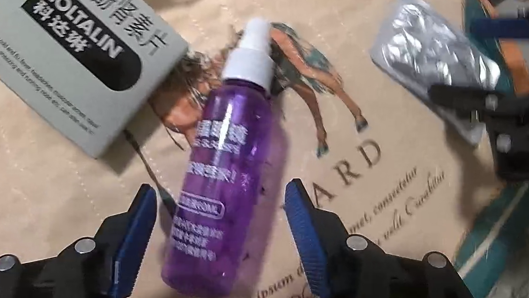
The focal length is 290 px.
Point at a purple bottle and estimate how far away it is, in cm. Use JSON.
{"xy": [218, 195], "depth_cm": 10.2}
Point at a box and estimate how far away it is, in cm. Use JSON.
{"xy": [52, 22], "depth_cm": 10.4}
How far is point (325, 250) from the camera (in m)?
0.070
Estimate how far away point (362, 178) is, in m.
0.134
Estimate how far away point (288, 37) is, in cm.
15.3
